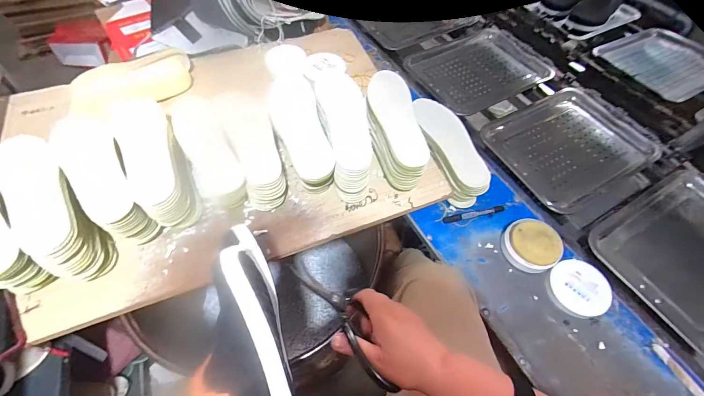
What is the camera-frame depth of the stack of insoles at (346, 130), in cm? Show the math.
Opposite edges: (332, 71), (361, 201)
True size across the line of sight: about 27.7 cm
Size in the image = sqrt((361 - 332)^2 + (201 - 71)^2) = 133 px
Focal length: about 320 px
Depth = focal length * true size / size in the image = 320 * 27.7 / 133 = 66.6 cm
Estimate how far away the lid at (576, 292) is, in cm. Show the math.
Opposite edges: (548, 288), (611, 288)
True size across the line of sight: about 11.8 cm
Size in the image = 611 - 548 = 63 px
Depth = focal length * true size / size in the image = 320 * 11.8 / 63 = 59.9 cm
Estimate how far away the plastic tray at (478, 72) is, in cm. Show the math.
Opposite edges: (403, 61), (554, 74)
True size across the line of sight: about 44.1 cm
Size in the image = sqrt((554 - 403)^2 + (74 - 61)^2) = 152 px
Depth = focal length * true size / size in the image = 320 * 44.1 / 152 = 92.8 cm
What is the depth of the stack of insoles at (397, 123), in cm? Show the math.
Opposite edges: (375, 72), (414, 188)
True size across the line of sight: about 25.8 cm
Size in the image = sqrt((414 - 375)^2 + (188 - 72)^2) = 122 px
Depth = focal length * true size / size in the image = 320 * 25.8 / 122 = 67.7 cm
